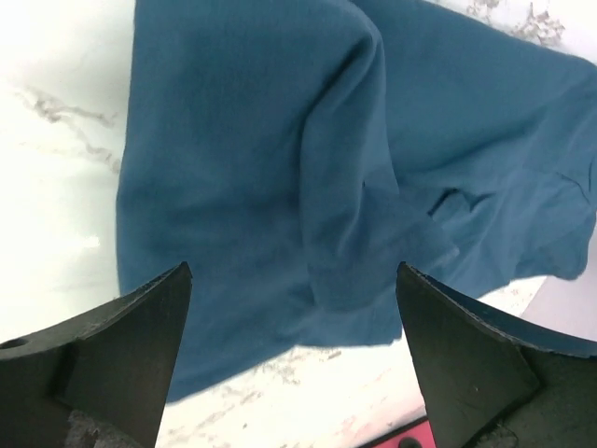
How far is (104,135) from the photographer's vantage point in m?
0.14

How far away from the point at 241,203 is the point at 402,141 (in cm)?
9.8

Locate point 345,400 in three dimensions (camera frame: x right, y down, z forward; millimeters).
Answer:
(50, 179, 370)

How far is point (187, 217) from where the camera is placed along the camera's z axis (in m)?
0.15

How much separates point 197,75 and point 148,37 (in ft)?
0.06

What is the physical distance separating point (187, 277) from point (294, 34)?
0.334 feet

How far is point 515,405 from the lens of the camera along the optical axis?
6.9 centimetres

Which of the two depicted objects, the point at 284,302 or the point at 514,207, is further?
the point at 514,207

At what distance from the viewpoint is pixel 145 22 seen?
0.12 meters

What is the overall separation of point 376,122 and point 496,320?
0.350 feet

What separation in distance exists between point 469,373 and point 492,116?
0.582 ft

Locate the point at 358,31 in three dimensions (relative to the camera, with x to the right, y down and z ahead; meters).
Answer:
(0.024, -0.075, 0.140)

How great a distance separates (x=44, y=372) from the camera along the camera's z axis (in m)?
0.06

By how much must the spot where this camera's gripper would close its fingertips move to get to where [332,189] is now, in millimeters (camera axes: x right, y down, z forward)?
(18, -37, 20)

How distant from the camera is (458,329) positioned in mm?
93

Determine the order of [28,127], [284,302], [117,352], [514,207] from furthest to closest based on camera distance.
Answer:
[514,207], [284,302], [28,127], [117,352]

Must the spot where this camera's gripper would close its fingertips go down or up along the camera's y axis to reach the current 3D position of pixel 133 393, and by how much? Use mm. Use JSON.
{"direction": "down", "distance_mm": 25}

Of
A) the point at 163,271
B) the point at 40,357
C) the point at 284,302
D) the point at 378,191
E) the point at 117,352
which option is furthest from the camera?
the point at 284,302

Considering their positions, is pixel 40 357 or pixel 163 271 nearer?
pixel 40 357

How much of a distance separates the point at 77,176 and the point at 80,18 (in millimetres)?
58

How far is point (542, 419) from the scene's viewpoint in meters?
0.06

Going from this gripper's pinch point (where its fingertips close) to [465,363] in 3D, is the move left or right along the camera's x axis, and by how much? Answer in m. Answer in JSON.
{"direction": "right", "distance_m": 0.044}

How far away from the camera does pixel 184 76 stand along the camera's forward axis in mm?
128

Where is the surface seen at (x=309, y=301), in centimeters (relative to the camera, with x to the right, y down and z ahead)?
(0.8, 4.8, 22.8)

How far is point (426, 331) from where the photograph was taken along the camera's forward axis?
116mm

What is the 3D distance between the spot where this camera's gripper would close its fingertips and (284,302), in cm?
7.7
